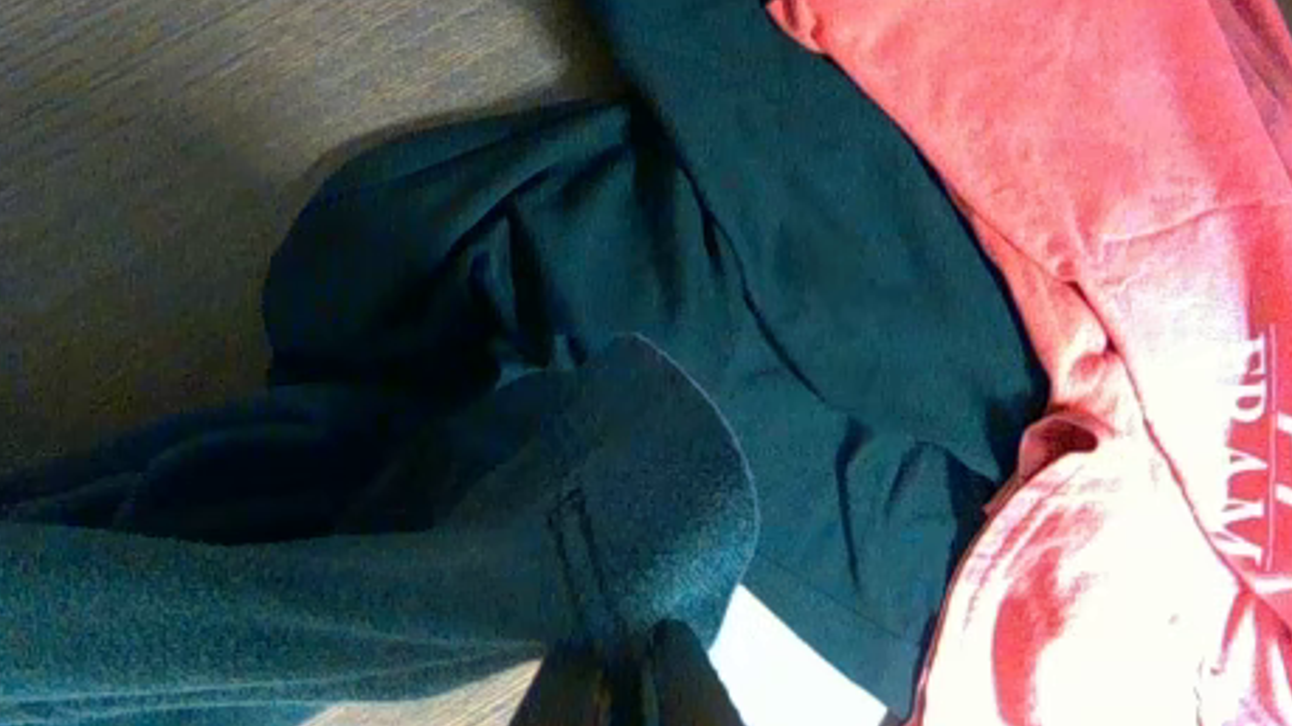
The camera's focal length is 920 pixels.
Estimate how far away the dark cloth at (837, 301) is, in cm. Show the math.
Real size: about 22.2 cm
Opposite edges: (499, 120), (1040, 410)
Size in the image = sqrt((1040 - 499)^2 + (410 - 120)^2) = 614 px
Depth = focal length * real size / size in the image = 920 * 22.2 / 614 = 33.3 cm
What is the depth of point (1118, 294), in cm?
32.9
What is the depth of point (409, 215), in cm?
29.2
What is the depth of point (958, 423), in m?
0.342
